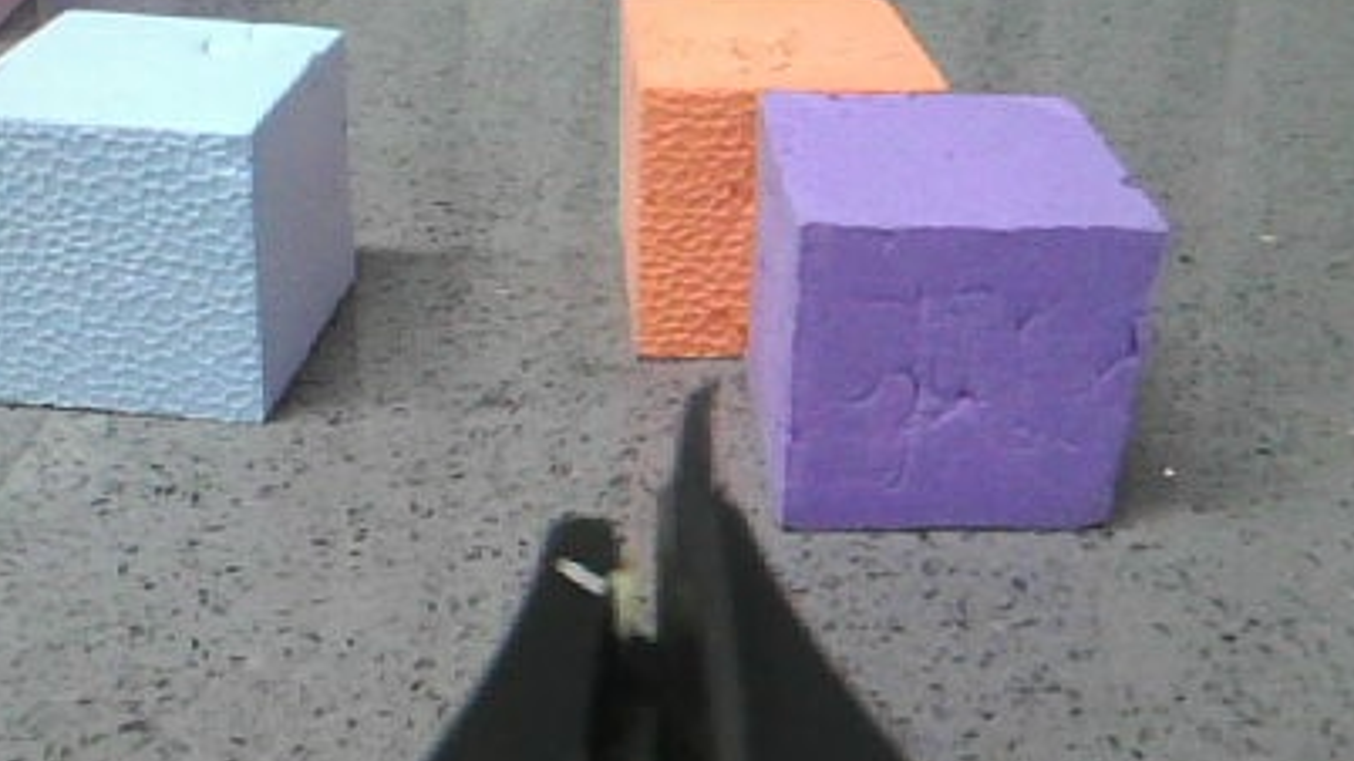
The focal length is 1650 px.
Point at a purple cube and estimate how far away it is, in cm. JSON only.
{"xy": [951, 304], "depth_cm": 26.7}
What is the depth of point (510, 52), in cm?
51.5
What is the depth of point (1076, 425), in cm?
27.6
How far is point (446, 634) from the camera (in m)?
0.26
